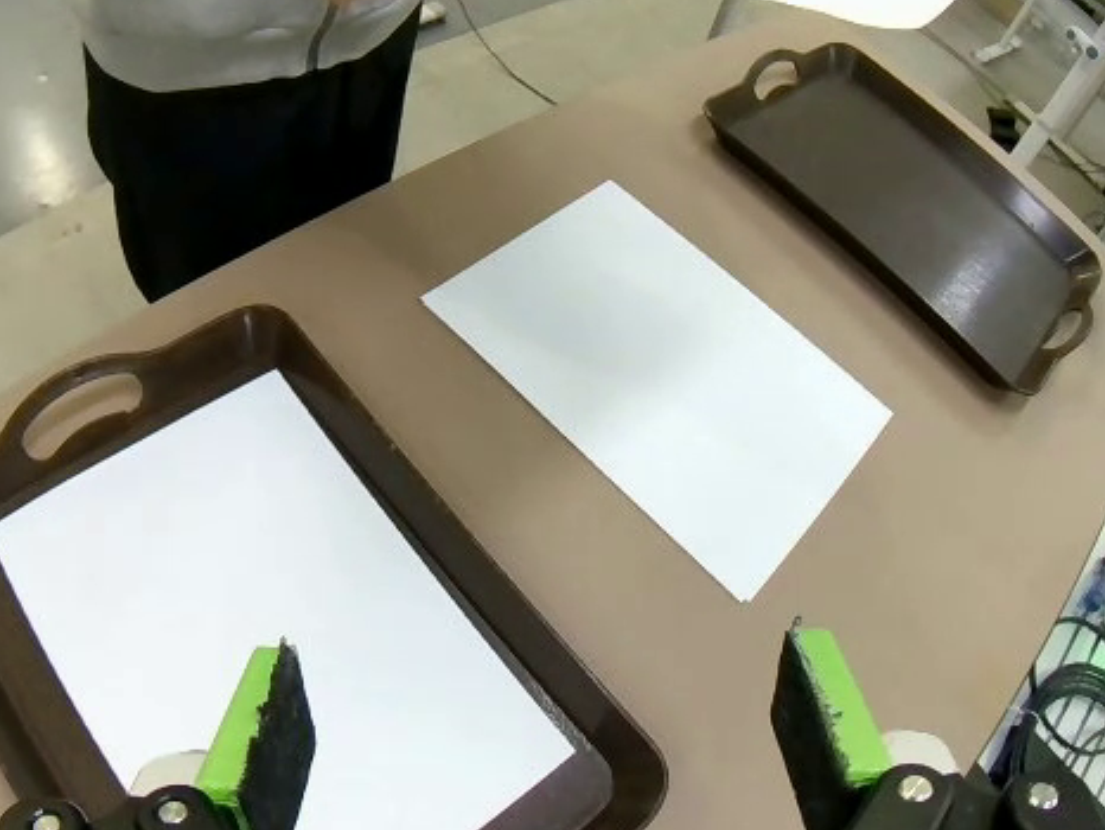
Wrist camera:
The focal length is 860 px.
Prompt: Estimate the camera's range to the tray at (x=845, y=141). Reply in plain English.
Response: The tray at (x=845, y=141) appears at a camera distance of 78.6 cm.

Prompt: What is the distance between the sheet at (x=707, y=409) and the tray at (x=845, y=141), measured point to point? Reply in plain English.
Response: The 3D distance between the sheet at (x=707, y=409) and the tray at (x=845, y=141) comes to 38.4 cm.

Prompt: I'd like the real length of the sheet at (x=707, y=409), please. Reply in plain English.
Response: The longest measurement of the sheet at (x=707, y=409) is around 29.7 cm.

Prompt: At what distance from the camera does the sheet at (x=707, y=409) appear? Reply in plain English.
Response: From where the picture was taken, the sheet at (x=707, y=409) is about 58.6 cm away.

